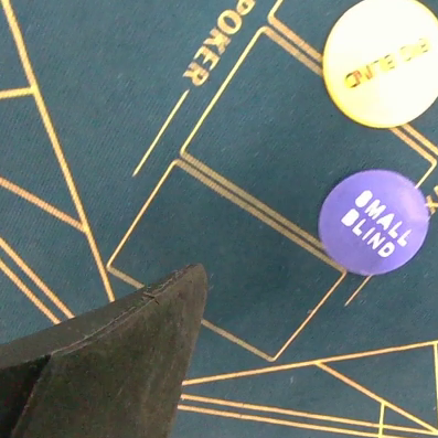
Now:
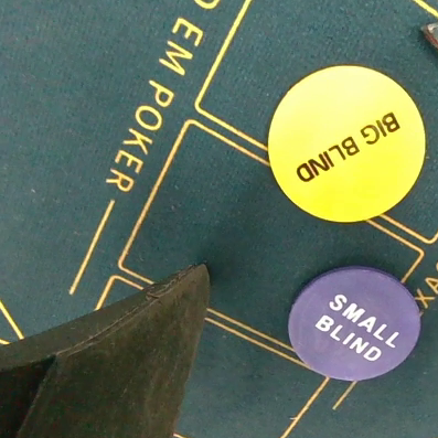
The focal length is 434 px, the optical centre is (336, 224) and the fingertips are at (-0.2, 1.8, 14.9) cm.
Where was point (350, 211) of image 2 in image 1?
[382, 117]
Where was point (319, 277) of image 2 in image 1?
[349, 176]
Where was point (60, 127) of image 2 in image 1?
[154, 22]
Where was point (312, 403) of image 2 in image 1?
[329, 296]
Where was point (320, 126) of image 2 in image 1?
[367, 42]
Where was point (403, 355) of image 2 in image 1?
[411, 253]
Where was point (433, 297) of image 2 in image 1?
out of view
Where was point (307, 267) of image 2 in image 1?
[341, 166]
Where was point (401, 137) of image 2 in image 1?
[429, 58]
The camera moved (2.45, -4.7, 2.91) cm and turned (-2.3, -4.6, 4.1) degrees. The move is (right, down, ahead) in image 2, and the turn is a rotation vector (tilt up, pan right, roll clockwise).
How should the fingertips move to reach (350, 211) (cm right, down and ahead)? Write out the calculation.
Match in image 1: (382, 117)
Lens distortion: small
With the camera's turn undone = (382, 117) rotated by (2.3, 4.6, -4.1) degrees = (410, 93)
Shift in y = 93 - 211 = -118 px
Pixels from centre = 93 - 224 = -131 px
Depth = (focal length * move down - pixels from centre * move ahead) / shift = (434 * (-4.7) - (-131) * 2.91) / (-118) = (-2039.8 - (-381.21)) / (-118) = -1658.59 / (-118) = 14.1 cm
Right of the camera = (x - centre x) * depth / focal length = (350 - 336) * 14.1 / 434 = 0.5 cm
Down from the camera = (y - centre y) * depth / focal length = (211 - 224) * 14.1 / 434 = -0.4 cm
From the fingertips = (right, down, depth) - fingertips = (0.5, -0.4, 14.1) - (-0.2, 1.8, 14.9) = (0.7, -2.2, -0.8) cm
Is that point where the fingertips would close? no
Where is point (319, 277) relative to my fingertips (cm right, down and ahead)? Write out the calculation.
Match in image 1: (349, 176)
Lens distortion: small
With the camera's turn undone = (349, 176) rotated by (2.3, 4.6, -4.1) degrees = (380, 156)
Shift in y = 156 - 277 = -121 px
Pixels from centre = 156 - 224 = -68 px
Depth = (focal length * move down - pixels from centre * move ahead) / shift = (434 * (-4.7) - (-68) * 2.91) / (-121) = (-2039.8 - (-197.88)) / (-121) = -1841.92 / (-121) = 15.2 cm
Right of the camera = (x - centre x) * depth / focal length = (319 - 336) * 15.2 / 434 = -0.6 cm
Down from the camera = (y - centre y) * depth / focal length = (277 - 224) * 15.2 / 434 = 1.9 cm
From the fingertips = (right, down, depth) - fingertips = (-0.6, 1.9, 15.2) - (-0.2, 1.8, 14.9) = (-0.4, 0.1, 0.3) cm
Is that point where the fingertips would close? yes
